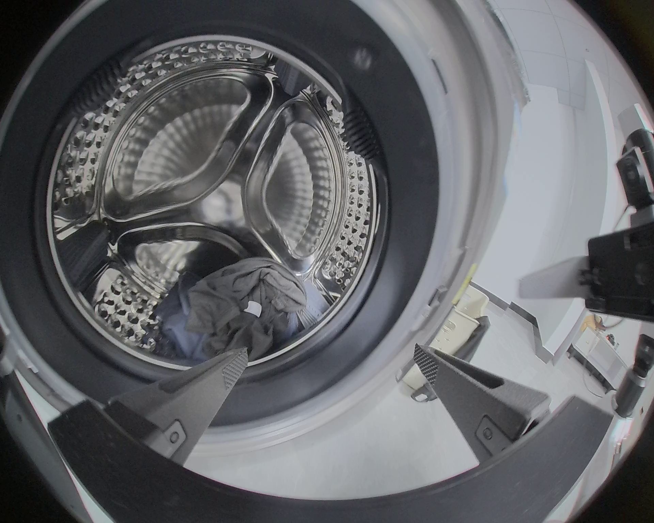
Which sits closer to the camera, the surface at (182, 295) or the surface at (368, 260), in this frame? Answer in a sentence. The surface at (368, 260) sits closer.
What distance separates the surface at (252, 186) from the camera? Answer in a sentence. I'd estimate 11.3 in.
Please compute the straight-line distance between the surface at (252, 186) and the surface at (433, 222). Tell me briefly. About 11.6 in, straight-line.
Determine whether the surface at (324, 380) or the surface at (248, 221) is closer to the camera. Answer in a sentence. The surface at (324, 380) is in front.
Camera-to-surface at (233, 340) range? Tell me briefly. Depth: 7.9 in.
